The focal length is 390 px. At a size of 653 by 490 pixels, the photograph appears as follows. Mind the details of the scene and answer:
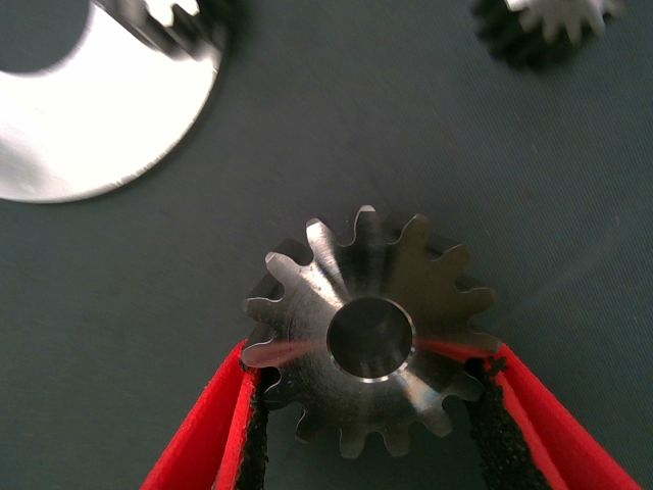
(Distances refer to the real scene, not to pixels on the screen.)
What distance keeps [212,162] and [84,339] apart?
86 millimetres

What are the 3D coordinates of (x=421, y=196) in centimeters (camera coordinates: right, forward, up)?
(3.4, 14.8, 1.6)

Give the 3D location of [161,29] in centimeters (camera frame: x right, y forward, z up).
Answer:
(-5.5, 12.5, 6.8)

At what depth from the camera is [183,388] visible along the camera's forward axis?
15.6cm

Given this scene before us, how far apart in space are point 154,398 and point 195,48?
133 mm

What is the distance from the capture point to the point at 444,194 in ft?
0.487

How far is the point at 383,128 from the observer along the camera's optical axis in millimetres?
144

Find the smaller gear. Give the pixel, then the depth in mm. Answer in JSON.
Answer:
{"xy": [551, 27], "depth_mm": 123}

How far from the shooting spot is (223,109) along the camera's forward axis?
5.55 inches

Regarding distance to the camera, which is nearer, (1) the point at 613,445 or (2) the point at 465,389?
(2) the point at 465,389

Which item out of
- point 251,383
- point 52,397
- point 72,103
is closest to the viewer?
point 251,383

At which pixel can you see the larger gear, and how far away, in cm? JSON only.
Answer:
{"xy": [372, 331], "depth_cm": 7.5}

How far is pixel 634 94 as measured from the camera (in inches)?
5.66

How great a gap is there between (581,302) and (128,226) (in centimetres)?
17.9

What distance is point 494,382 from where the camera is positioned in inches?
2.93

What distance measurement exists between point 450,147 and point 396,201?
2.8 cm

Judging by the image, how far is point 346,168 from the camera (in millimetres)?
146

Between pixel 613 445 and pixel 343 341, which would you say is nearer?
pixel 343 341

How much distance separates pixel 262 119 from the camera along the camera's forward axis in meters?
0.143
